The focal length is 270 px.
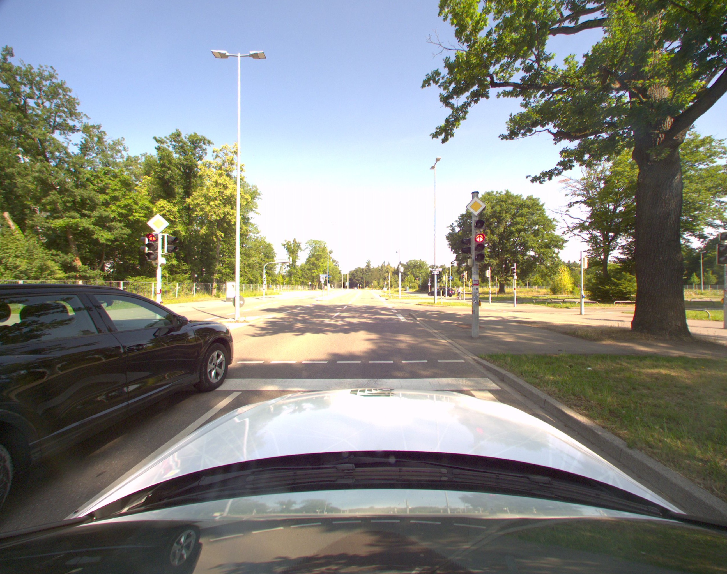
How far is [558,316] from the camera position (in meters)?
13.9

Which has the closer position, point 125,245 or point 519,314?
point 519,314

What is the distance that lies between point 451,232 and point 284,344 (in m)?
53.7

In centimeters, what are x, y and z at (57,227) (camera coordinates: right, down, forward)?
(-2325, -426, 2031)

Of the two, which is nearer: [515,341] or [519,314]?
[515,341]

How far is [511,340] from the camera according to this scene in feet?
24.0

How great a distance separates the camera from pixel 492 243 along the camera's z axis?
1947 inches

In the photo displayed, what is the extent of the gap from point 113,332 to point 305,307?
1841cm

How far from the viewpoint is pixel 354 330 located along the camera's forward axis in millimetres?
9485

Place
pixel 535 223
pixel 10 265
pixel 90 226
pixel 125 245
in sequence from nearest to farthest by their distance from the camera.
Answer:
1. pixel 10 265
2. pixel 90 226
3. pixel 125 245
4. pixel 535 223

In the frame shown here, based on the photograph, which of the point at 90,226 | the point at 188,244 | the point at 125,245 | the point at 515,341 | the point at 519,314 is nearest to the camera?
the point at 515,341

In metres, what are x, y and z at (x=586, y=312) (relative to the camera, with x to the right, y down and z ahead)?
(13.19, 1.61, 16.50)

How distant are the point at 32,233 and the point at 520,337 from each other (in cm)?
3597

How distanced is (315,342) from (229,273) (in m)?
45.5

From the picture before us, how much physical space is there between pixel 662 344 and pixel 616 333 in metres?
1.15

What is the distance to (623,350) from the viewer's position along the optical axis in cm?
619

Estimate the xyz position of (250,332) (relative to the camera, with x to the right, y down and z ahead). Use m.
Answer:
(-4.14, 1.62, 9.52)

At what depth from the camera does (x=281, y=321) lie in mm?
12258

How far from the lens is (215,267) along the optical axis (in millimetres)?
42153

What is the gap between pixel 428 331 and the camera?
927 cm

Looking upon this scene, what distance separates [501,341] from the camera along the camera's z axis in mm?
7275

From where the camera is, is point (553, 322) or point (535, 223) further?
point (535, 223)

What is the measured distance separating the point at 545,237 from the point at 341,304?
40.8 m
